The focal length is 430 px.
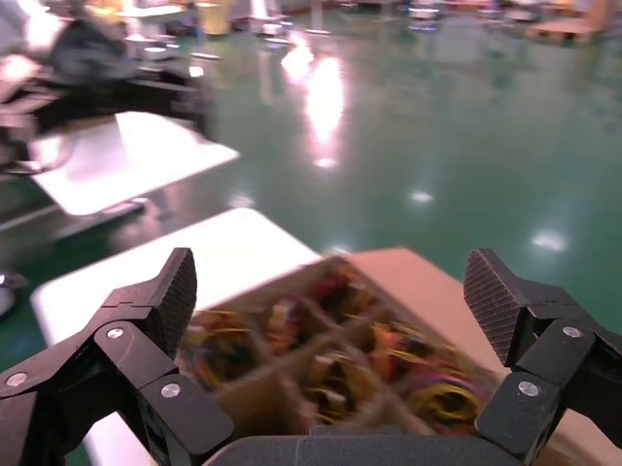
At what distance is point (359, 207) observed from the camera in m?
2.243

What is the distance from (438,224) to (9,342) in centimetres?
188.3

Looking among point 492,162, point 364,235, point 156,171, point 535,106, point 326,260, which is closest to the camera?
point 326,260

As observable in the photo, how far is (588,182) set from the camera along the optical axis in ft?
7.715

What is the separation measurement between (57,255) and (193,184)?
840mm

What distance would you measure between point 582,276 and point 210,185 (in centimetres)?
189.9

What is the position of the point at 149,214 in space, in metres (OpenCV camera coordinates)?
(-0.856, -0.100, 2.217)

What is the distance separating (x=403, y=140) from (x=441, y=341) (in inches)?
102.31

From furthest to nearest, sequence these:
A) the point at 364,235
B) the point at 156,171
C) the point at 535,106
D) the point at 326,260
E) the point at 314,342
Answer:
1. the point at 535,106
2. the point at 364,235
3. the point at 156,171
4. the point at 326,260
5. the point at 314,342

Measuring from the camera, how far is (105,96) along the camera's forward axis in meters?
0.304

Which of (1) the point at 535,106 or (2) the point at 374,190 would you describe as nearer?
(2) the point at 374,190

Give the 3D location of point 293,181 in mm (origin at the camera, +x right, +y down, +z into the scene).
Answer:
(-108, -304, 2483)

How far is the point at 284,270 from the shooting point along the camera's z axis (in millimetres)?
967

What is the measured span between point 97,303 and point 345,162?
1.986m

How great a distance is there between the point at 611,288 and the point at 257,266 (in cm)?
147.4

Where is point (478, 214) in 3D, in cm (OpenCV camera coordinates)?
(83.7, -9.5, 213.8)

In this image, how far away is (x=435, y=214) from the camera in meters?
2.156

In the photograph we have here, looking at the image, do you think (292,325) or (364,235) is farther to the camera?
(364,235)

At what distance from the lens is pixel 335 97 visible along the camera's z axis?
3.650 metres

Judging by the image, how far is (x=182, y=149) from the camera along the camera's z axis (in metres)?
1.394

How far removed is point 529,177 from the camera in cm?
242.1

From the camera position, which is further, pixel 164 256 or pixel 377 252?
pixel 164 256

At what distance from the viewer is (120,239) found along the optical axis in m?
2.028
